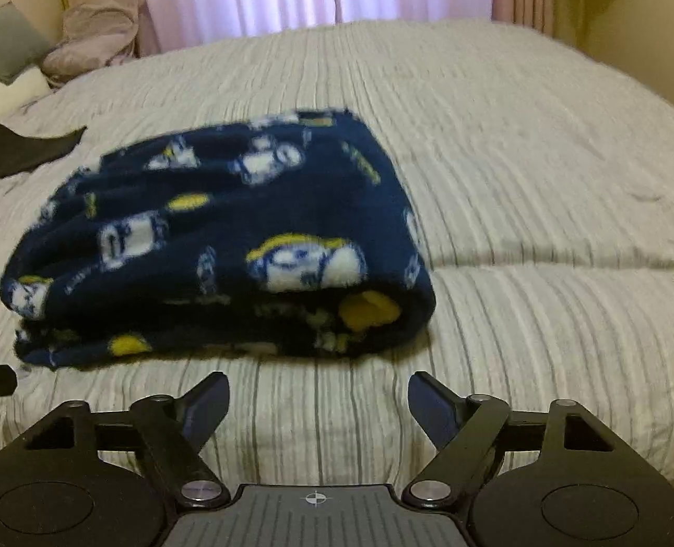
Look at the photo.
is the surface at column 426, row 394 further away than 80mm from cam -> Yes.
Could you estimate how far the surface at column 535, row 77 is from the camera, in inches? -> Approx. 26.0in.
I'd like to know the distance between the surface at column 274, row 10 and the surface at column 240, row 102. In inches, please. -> Approx. 56.5in.
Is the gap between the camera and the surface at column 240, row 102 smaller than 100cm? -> Yes.
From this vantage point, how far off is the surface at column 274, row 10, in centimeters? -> Approx. 159.3cm.
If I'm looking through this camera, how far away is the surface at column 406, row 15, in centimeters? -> Approx. 166.7cm.
